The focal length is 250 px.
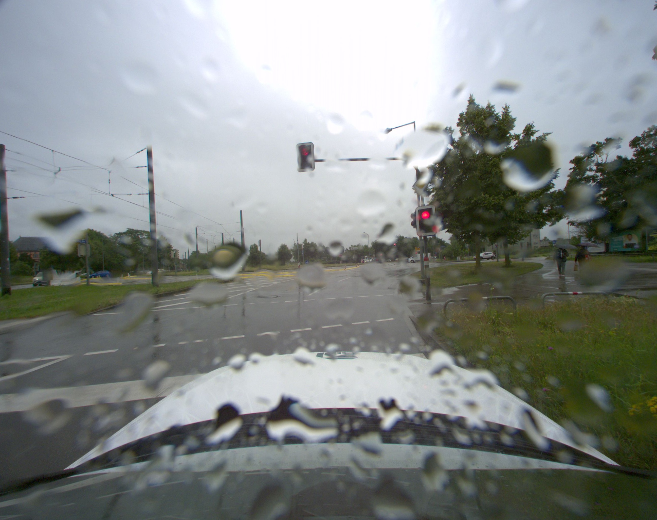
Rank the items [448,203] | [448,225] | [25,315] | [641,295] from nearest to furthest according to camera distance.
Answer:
[641,295] < [25,315] < [448,203] < [448,225]

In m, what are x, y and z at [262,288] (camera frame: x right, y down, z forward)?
(-3.76, 1.58, 13.18)

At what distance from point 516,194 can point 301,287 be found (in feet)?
52.2

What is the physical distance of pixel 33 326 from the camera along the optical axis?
6.16 meters

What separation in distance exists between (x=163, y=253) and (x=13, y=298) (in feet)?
223

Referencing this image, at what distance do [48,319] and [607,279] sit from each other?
790 inches

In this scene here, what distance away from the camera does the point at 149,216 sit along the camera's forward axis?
14.3 meters

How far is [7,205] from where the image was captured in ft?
47.0

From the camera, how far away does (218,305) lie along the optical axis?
8.38 meters

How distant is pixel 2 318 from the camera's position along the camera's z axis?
742cm

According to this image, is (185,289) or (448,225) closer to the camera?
(185,289)

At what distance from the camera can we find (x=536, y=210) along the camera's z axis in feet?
69.0

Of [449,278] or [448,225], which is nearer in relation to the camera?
[449,278]

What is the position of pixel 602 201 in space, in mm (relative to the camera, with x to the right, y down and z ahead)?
(37360, -7740, 34057)

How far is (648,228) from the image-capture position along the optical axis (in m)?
30.0

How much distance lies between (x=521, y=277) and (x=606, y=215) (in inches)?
1386

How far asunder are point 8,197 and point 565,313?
25.7 meters

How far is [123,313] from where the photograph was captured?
24.8 feet

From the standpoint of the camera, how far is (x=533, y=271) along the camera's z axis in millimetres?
17574

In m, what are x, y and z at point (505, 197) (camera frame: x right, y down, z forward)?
(10.88, -3.79, 15.56)

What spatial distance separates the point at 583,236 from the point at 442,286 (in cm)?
4364

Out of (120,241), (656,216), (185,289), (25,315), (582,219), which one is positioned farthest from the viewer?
(120,241)

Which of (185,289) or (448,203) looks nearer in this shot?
(185,289)
